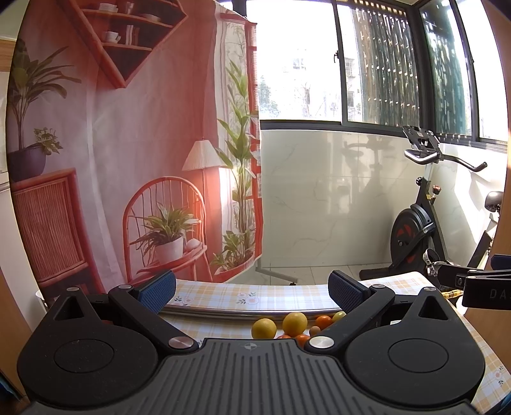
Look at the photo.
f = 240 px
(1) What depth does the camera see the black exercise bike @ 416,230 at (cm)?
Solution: About 116.3 centimeters
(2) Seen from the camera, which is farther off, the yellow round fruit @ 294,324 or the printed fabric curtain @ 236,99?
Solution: The printed fabric curtain
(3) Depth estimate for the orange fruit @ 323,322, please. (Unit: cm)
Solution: About 50.4 centimeters
